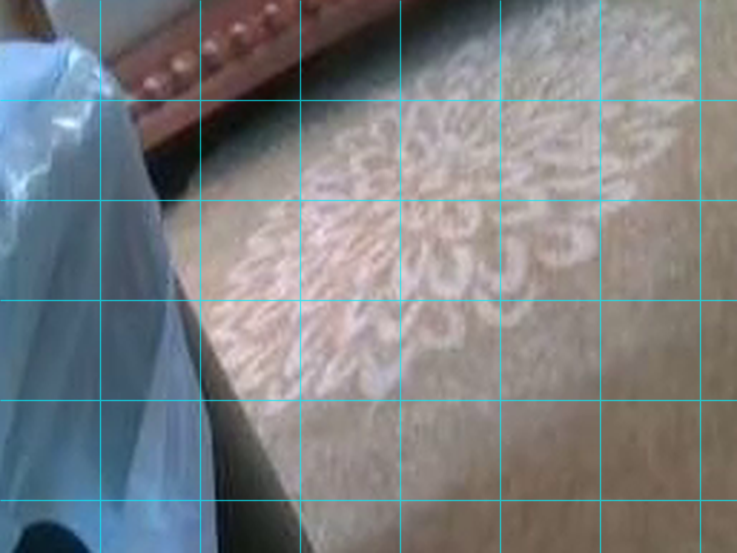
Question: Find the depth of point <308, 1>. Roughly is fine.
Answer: 94 cm.

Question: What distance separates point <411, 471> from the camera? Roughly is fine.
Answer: 56 cm from the camera.

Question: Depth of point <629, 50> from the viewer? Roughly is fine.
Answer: I'd estimate 80 cm.

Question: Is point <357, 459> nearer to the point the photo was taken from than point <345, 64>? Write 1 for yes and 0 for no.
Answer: 1

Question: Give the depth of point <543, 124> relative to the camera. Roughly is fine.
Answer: About 79 cm from the camera.

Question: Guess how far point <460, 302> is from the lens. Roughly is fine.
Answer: Roughly 67 cm from the viewpoint.

